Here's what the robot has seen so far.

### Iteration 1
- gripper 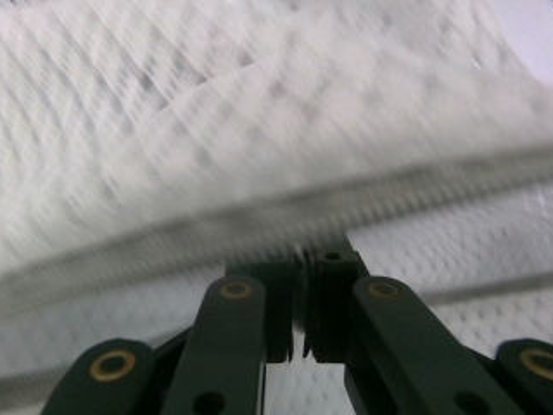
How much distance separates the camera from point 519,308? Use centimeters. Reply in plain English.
The depth is 17.7 cm.
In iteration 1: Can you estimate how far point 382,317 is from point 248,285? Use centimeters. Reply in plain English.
Best guess: 2.6 cm.

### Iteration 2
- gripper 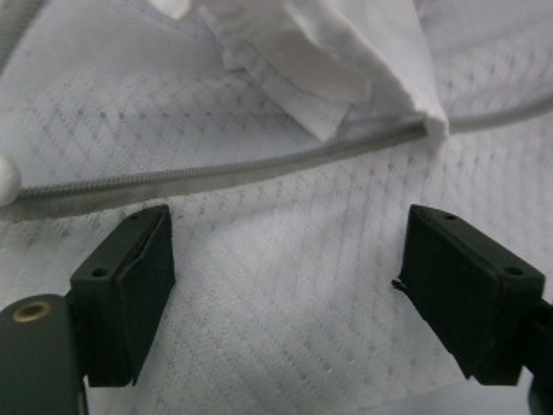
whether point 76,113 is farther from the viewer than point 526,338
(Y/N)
Y
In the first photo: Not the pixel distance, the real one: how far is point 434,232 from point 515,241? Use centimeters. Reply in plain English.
Best guess: 4.9 cm.
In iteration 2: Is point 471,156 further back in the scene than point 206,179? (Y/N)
Y
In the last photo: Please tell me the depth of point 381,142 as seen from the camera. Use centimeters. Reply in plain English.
About 11.0 cm.
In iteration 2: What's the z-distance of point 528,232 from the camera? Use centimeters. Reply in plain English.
11.6 cm from the camera.
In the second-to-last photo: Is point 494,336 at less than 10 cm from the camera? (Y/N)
N
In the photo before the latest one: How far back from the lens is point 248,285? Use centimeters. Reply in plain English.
Looks like 7.4 cm.
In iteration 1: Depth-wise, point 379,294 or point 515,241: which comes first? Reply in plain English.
It's point 379,294.
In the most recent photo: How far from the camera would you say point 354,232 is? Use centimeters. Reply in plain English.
About 10.2 cm from the camera.
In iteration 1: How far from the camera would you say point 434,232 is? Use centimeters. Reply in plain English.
Its depth is about 17.9 cm.
